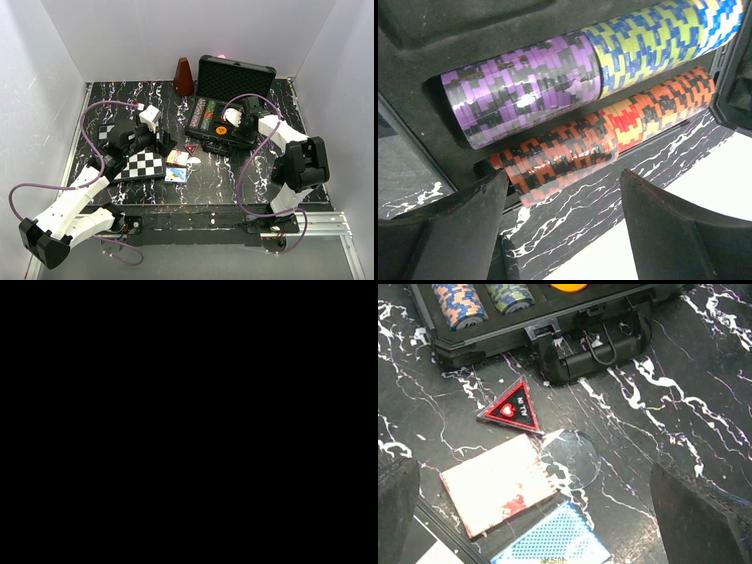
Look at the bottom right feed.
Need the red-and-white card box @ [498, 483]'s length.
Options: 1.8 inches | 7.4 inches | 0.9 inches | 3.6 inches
3.6 inches
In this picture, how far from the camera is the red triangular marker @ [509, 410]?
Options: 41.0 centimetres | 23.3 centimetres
41.0 centimetres
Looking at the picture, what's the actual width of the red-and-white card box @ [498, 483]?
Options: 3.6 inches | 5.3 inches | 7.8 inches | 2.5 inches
2.5 inches
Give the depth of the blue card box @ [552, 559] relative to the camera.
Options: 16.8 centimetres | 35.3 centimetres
35.3 centimetres
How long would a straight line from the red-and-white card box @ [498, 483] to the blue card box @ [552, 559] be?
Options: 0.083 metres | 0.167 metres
0.083 metres
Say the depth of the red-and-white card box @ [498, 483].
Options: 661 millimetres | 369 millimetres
369 millimetres
